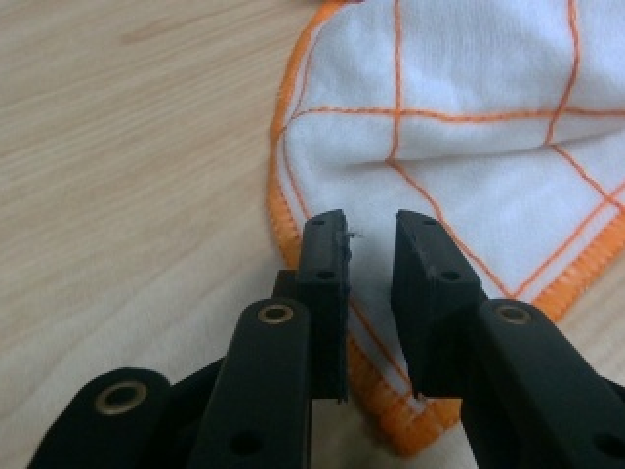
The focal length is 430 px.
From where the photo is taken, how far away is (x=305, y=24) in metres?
0.163

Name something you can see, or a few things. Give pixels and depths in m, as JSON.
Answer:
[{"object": "cloth", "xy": [502, 126], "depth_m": 0.114}]

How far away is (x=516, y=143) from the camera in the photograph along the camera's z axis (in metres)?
0.116

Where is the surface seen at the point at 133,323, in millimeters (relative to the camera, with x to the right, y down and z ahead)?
(-46, 23, 111)

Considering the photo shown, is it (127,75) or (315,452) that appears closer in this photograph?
(315,452)

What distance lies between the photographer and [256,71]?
15.2cm

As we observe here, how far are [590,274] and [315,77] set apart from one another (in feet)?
0.318

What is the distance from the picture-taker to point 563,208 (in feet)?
0.380

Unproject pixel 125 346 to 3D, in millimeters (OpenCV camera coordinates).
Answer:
(-47, 28, 108)

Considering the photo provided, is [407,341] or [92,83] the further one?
[92,83]

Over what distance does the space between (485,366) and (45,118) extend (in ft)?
0.504

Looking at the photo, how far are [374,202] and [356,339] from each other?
3.6 cm

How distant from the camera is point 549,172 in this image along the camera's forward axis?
114 mm

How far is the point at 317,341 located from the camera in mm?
75

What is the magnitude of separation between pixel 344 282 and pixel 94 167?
0.097 meters

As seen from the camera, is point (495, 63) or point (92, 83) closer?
point (495, 63)

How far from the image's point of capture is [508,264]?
0.101 m

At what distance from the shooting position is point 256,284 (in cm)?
11.5
